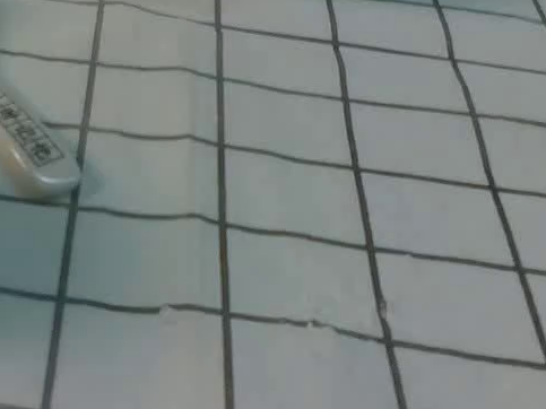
Relative to the camera, point <81, 252> sits at a depth of 0.309m.
Point <393, 236> and point <236, 242> sit about 0.055m from each other.
The 3D distance between point <109, 171> and point <102, 376> comes to 0.087m.
In this image, the depth of point <109, 173> is roughly 0.339m.
From the viewpoint of this photo, point <102, 376> is 0.276m away.
From the lens, point <313, 332> is about 0.307m away.
